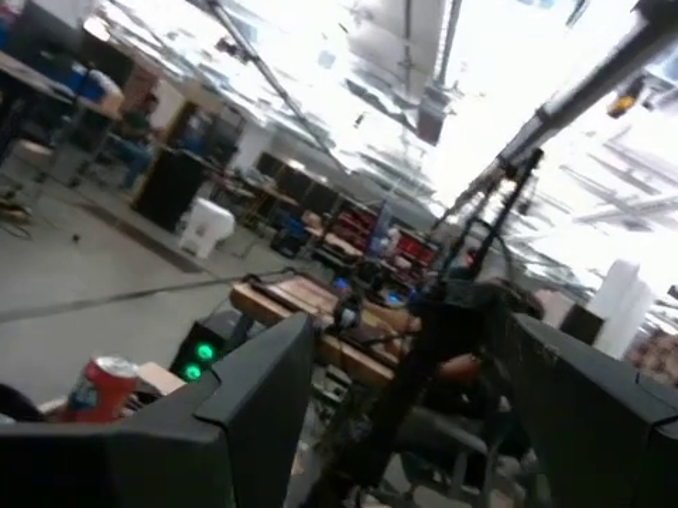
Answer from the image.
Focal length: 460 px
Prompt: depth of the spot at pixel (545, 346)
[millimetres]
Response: I'd estimate 83 millimetres.

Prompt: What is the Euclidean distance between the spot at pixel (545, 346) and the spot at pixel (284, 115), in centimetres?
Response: My estimate is 579.3 centimetres.

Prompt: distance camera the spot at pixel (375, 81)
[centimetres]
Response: It's roughly 523.7 centimetres from the lens.

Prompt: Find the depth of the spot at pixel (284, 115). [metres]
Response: Looks like 5.582 metres.

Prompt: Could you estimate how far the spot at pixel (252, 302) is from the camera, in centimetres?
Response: It's about 174.9 centimetres away.

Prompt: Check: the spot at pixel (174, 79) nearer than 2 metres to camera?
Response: No.

